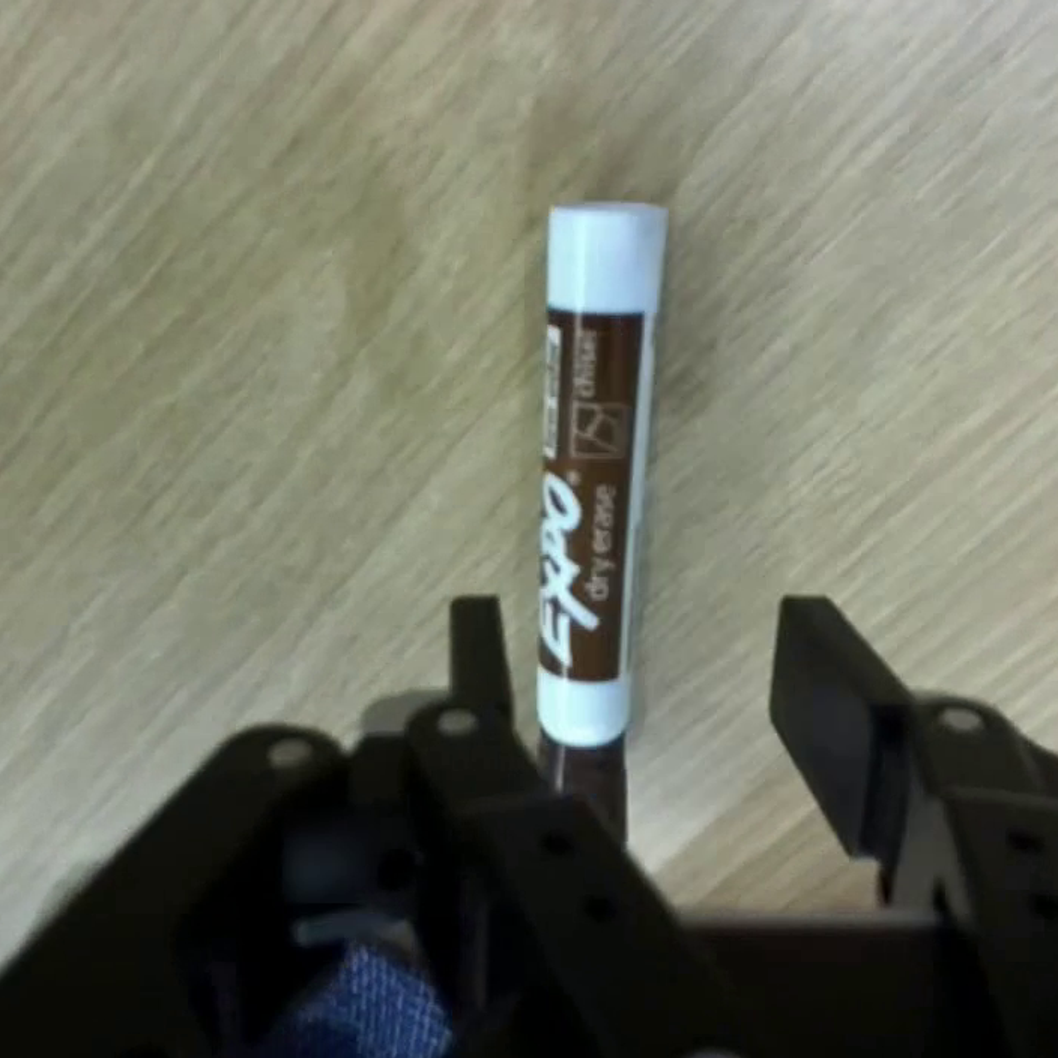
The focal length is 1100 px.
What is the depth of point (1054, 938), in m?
0.084
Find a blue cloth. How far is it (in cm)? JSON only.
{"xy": [364, 1034], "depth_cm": 23.9}
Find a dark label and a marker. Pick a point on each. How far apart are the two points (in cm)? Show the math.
Dark label: pixel (591, 370), depth ≈ 17.9 cm
Marker: pixel (604, 235), depth ≈ 17.0 cm
Difference in the image plane ≈ 1.9 cm
Depth difference = 17.9 − 17.0 = 0.9 cm
Straight-line distance = √(difference in the image plane² + depth difference²) = √(1.9² + 0.9²) = 2.1 cm
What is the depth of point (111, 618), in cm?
21.1
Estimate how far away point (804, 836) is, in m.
0.231
